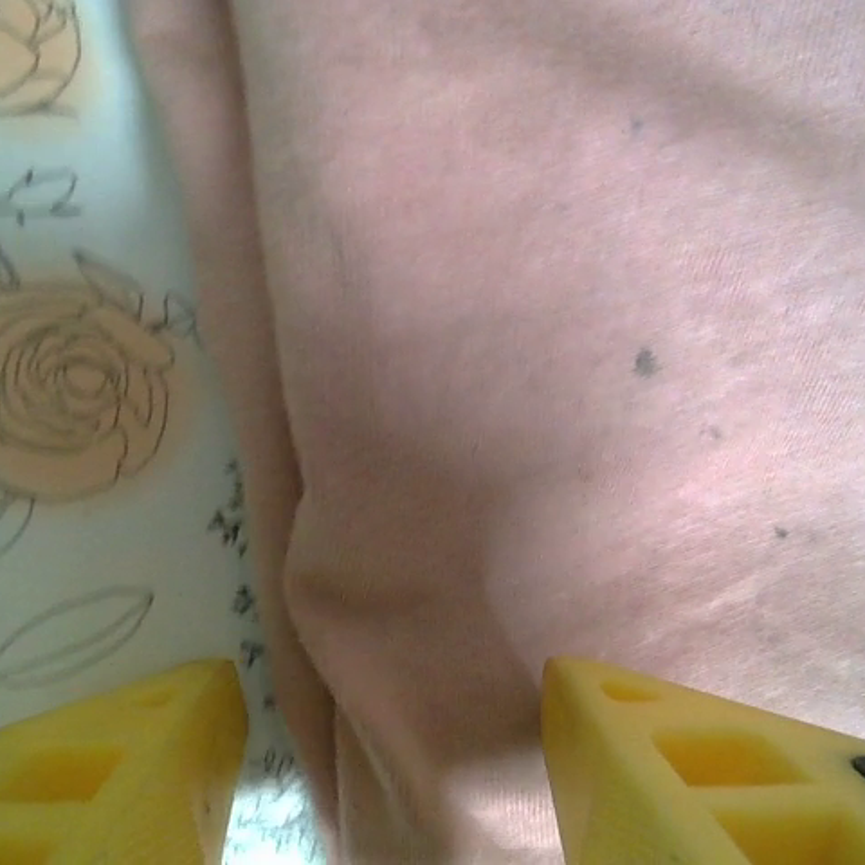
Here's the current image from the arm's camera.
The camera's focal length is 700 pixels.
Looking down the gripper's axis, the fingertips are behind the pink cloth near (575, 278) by 23 mm.
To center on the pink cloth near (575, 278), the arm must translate right.
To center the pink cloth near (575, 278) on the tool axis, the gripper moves 25 mm to the right and 50 mm up.
